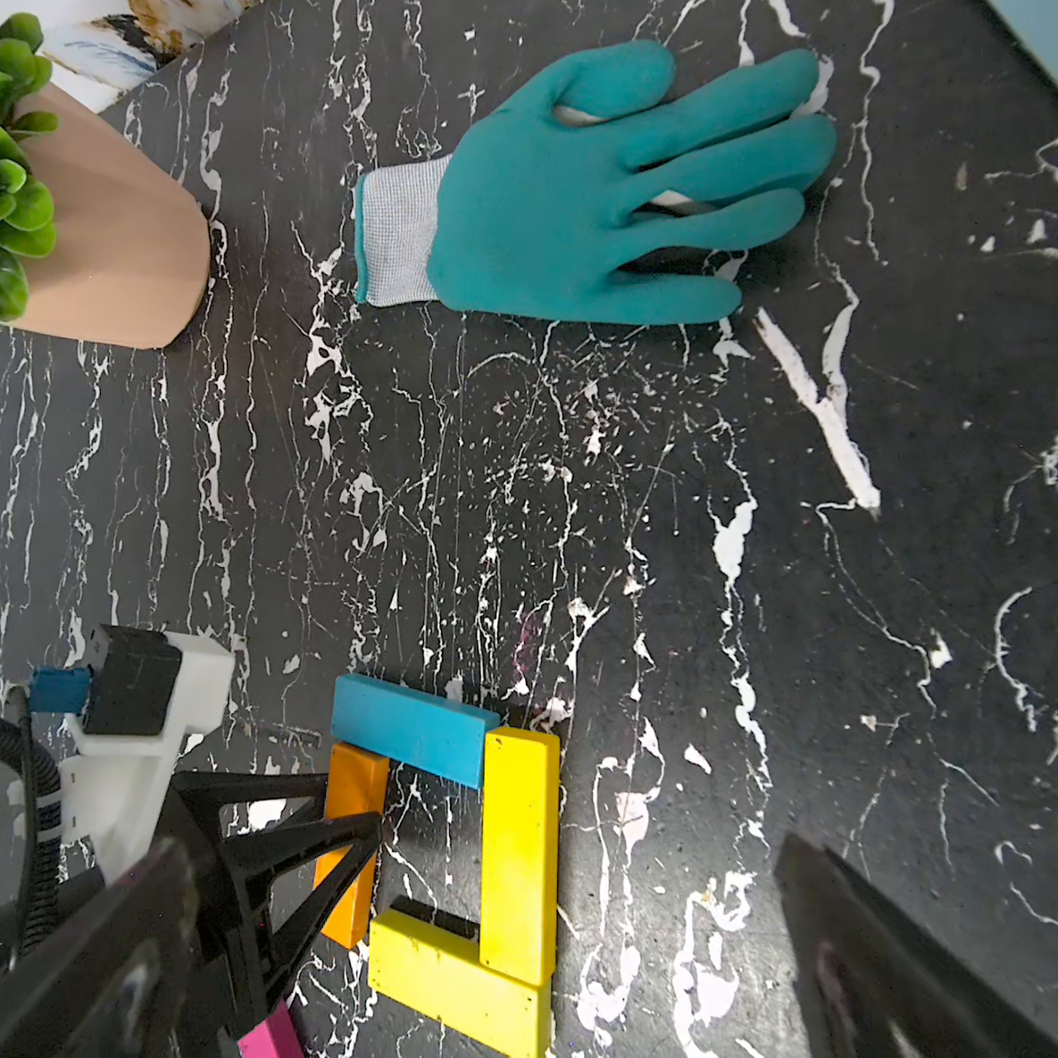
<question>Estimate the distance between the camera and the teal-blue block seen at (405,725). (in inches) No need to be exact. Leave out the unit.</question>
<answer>11</answer>
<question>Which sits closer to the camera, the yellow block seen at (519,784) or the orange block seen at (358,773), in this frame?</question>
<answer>yellow block</answer>
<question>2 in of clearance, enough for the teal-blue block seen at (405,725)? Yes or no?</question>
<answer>yes</answer>
